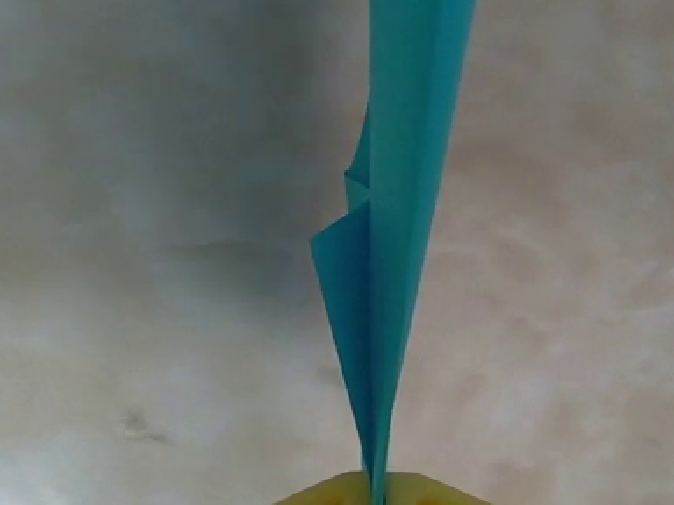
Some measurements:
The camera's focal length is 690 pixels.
[request] Judging from the image, how far is the spot at pixel x=537, y=35 from the spot at pixel x=478, y=72 (centimeters)? Number only.
[reply] 2.6
[request] Judging from the image, how far is the spot at pixel x=271, y=225 from the spot at pixel x=423, y=197 (centimeters)? Number only.
[reply] 10.6
[request] Judging from the image, how far is the spot at pixel x=488, y=484 from the spot at pixel x=169, y=48 (centimeters)? Number only.
[reply] 16.7
[request] The spot at pixel x=478, y=72 and the spot at pixel x=169, y=48: which of them is farther from the lens?
[reply] spot at pixel x=478, y=72
